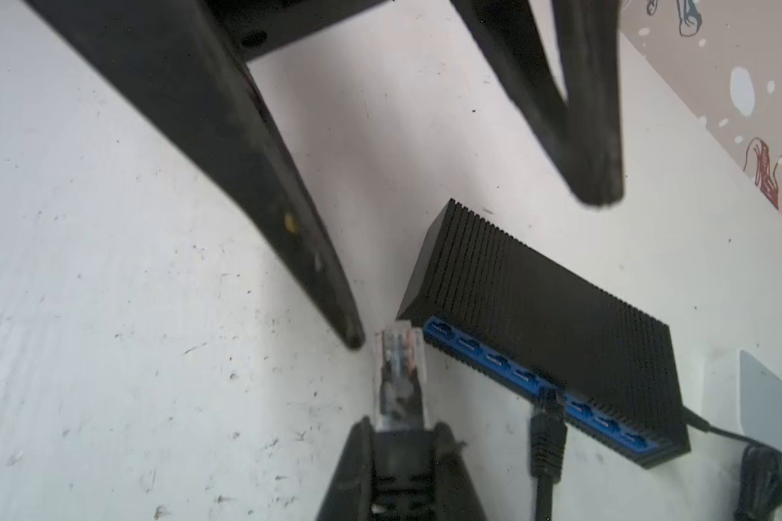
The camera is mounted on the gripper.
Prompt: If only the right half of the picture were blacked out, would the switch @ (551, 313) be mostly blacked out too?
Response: yes

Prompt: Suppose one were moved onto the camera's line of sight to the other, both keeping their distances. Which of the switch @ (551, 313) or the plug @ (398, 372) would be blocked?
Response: the switch

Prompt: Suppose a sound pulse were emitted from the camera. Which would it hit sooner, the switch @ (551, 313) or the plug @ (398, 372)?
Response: the plug

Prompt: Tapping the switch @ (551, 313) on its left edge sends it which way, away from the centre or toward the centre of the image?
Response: away from the centre

